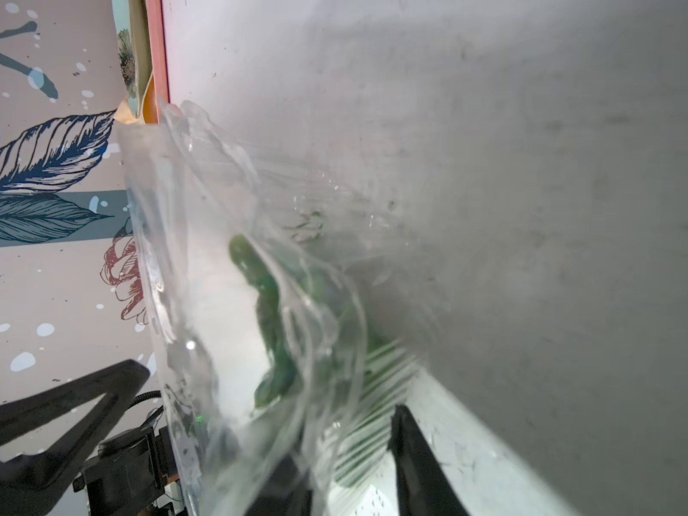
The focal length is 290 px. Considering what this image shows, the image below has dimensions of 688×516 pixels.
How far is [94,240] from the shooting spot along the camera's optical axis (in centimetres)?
54.1

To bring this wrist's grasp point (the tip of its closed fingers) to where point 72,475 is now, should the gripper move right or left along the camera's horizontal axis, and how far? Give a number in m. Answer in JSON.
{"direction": "left", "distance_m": 0.130}

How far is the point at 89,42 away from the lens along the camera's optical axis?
0.48m

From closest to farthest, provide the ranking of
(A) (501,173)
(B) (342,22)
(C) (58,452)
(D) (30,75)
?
(A) (501,173), (B) (342,22), (C) (58,452), (D) (30,75)

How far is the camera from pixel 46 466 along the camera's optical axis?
136mm

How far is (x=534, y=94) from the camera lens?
0.224 feet

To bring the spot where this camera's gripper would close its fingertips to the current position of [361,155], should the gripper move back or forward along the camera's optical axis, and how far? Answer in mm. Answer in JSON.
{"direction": "forward", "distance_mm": 22}

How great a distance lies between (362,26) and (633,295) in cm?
11.5

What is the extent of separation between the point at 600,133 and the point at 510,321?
1.90 inches

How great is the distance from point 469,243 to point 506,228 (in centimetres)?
1.2

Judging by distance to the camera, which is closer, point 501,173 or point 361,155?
point 501,173

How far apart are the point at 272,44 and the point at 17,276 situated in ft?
2.00

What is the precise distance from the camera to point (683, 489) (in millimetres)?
59

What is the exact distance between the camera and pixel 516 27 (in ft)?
0.23

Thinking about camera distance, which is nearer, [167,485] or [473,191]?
[473,191]

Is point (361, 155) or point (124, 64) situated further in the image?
point (124, 64)

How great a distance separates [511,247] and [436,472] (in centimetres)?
5.6

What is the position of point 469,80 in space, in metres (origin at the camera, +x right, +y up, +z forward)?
(0.035, 0.046, 0.079)

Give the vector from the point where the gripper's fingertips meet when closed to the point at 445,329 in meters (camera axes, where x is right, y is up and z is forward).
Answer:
(0.031, 0.027, 0.005)

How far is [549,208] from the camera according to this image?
69 millimetres

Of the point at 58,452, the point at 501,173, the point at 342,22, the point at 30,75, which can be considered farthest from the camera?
the point at 30,75

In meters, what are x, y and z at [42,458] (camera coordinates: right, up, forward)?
(-0.134, -0.083, 0.135)

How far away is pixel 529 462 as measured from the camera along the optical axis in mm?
84

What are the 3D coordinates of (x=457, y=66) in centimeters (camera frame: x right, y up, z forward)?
(3.3, 5.1, 8.2)

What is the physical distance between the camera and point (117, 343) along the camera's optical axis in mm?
597

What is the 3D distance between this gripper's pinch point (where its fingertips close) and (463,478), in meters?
0.05

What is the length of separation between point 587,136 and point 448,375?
78 millimetres
